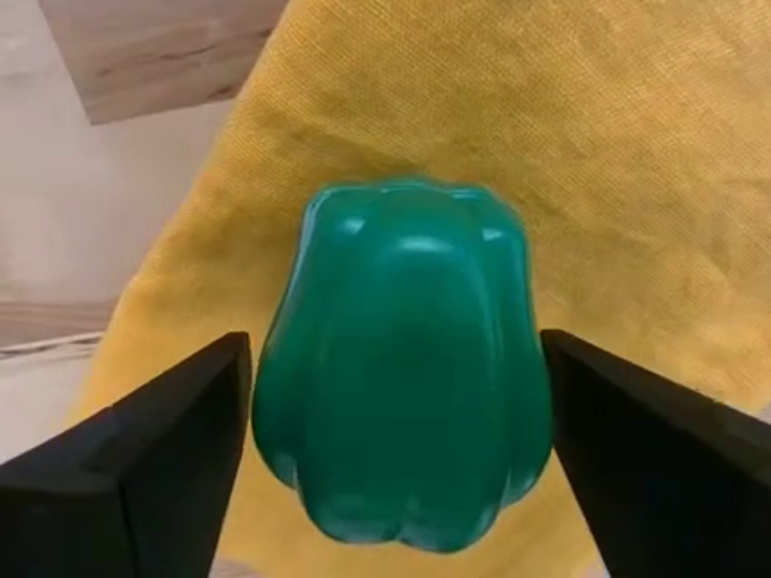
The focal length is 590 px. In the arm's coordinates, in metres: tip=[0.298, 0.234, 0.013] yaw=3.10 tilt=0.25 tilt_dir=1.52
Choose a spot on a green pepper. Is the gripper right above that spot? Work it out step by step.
Green pepper: at (400, 371)
Spot straight below the gripper: (401, 356)
Offset right in the picture ≈ -0.004 m
Offset up in the picture ≈ 0.020 m (measured in the arm's xy plane; from this camera angle, the point appears below the landing spot)
Picture right, in the arm's axes = (cos(yaw), sin(yaw)) = (cos(3.10), sin(3.10)) = (-0.999, 0.042)
Picture up, in the arm's axes = (-sin(yaw), cos(yaw)) = (-0.042, -0.999)
Move = offset right * picture right + offset up * picture up = -0.004 * (-0.999, 0.042) + 0.020 * (-0.042, -0.999) = (0.003, -0.020) m
New position = tip + move = (0.298, 0.234) + (0.003, -0.020) = (0.301, 0.214) m
Length of the move = sqrt(0.003^2 + (-0.020)^2) = 0.02022 m
Lined up (within 0.02 m)? 0.02022 >= 0.02, so no
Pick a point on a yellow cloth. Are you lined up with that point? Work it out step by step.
Yellow cloth: at (660, 128)
Spot straight below the gripper: (401, 356)
Offset right in the picture ≈ 0.038 m
Offset up in the picture ≈ 0.042 m
Picture right, in the arm's axes = (cos(yaw), sin(yaw)) = (cos(3.10), sin(3.10)) = (-0.999, 0.042)
Picture up, in the arm's axes = (-sin(yaw), cos(yaw)) = (-0.042, -0.999)
Move = offset right * picture right + offset up * picture up = 0.038 * (-0.999, 0.042) + 0.042 * (-0.042, -0.999) = (-0.040, -0.040) m
New position = tip + move = (0.298, 0.234) + (-0.040, -0.040) = (0.258, 0.194) m
Length of the move = sqrt((-0.040)^2 + (-0.040)^2) = 0.057 m
Lined up (within 0.02 m)? 0.057 >= 0.02, so no
